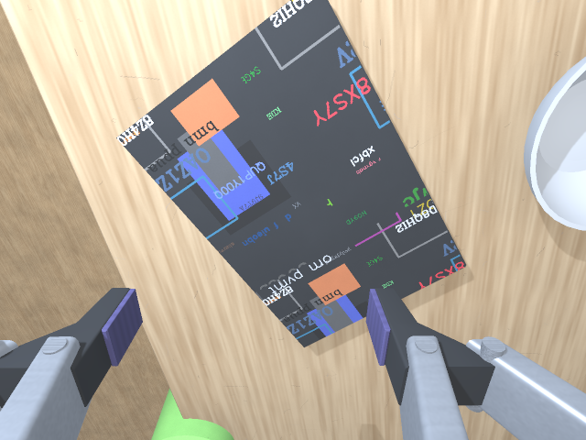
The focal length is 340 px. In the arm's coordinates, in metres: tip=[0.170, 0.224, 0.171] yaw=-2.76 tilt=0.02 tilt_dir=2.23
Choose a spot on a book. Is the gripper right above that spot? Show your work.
Book: pixel (298, 173)
Spot straight below the gripper: (271, 174)
Gap right in the picture ≈ 0.017 m
Gap up in the picture ≈ 0.001 m
Picture right, in the arm's axes = (cos(yaw), sin(yaw)) = (cos(-2.76), sin(-2.76)) = (-0.928, -0.372)
Picture up, in the arm's axes = (-sin(yaw), cos(yaw)) = (0.372, -0.928)
Move = gap right × picture right + gap up × picture up = 0.017 × (-0.928, -0.372) + 0.001 × (0.372, -0.928) = (-0.015, -0.007) m
New position = tip + move = (0.170, 0.224) + (-0.015, -0.007) = (0.155, 0.217) m
Length of the move = √((-0.015)² + (-0.007)²) = 0.017 m
Lined up (within 0.02 m)? 0.017 < 0.02, so yes
